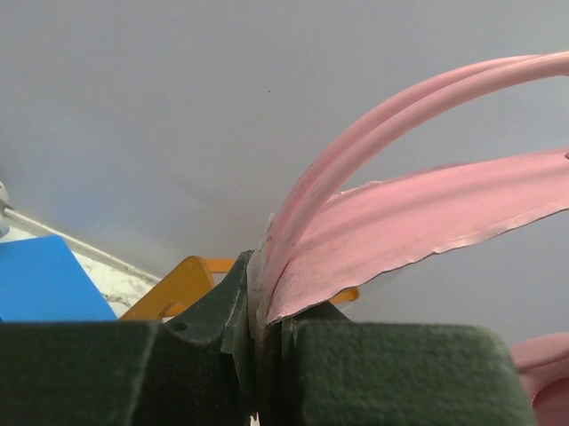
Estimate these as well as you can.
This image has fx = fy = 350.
Estimate how far the surface at (x=445, y=300) lies from the surface at (x=446, y=16) in the physical scene.
roughly 622 millimetres
Depth estimate for the surface at (x=154, y=122), please.
roughly 567 millimetres
Guess how far the surface at (x=156, y=142) is from the lens.
roughly 590 millimetres
Can you tell me which is farther away, the surface at (x=445, y=300) or the surface at (x=384, y=283)?
the surface at (x=384, y=283)
When you look at this photo, can you tell me which of the two, the surface at (x=472, y=315) or the surface at (x=446, y=16), is positioned farther away from the camera that took it?
the surface at (x=472, y=315)
How far off is the surface at (x=472, y=315) from the surface at (x=384, y=283)?
roughly 245 millimetres
How far into the scene is the surface at (x=124, y=78), counting from the camera?
roughly 517 millimetres
How far does the surface at (x=124, y=78) sit from the surface at (x=156, y=142)?
roughly 111 millimetres
